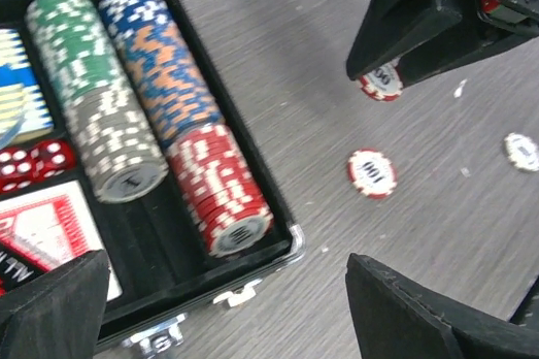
The lateral correction needed for the handle at pixel (156, 340) is to the left.
Depth-wise, along the approach, the handle at pixel (156, 340) lies in front of the fingers by 0.6 centimeters.
